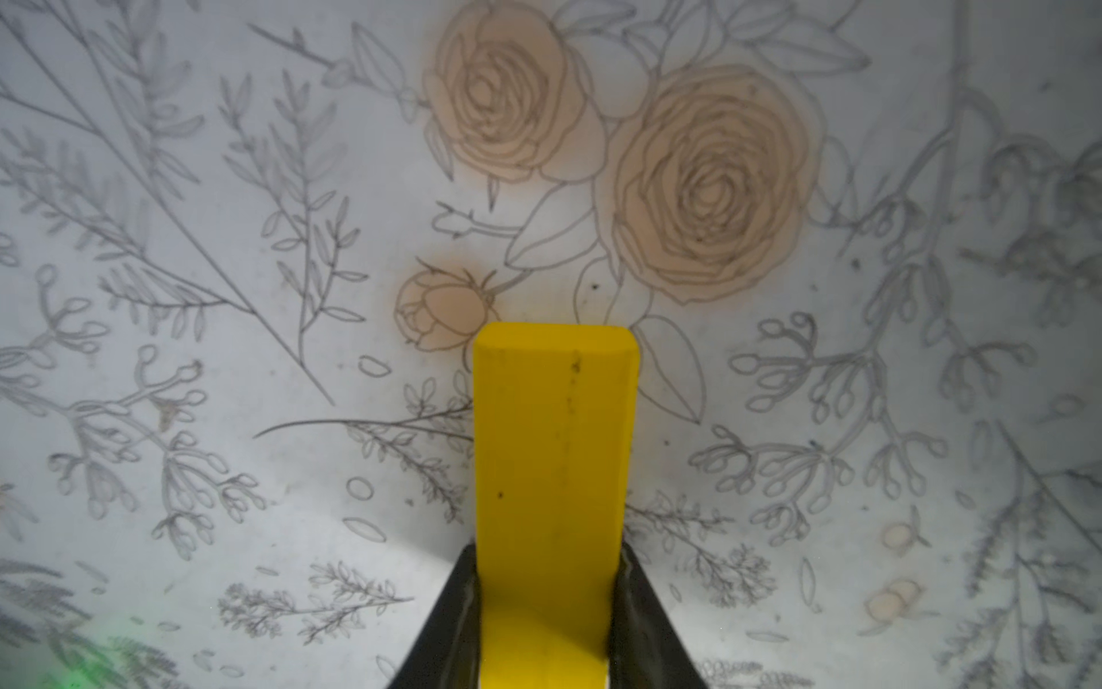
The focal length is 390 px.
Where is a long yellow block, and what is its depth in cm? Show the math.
Location: (557, 637)
Opposite edges: (476, 506), (623, 506)
Span in the image = 623 - 476 = 147 px
Physical span ≈ 2.9 cm
Distance = focal length · physical span / span in the image = 390 · 2.9 / 147 = 7.7 cm
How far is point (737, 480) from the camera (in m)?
0.089
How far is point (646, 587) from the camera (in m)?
0.077
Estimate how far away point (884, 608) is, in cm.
9.8
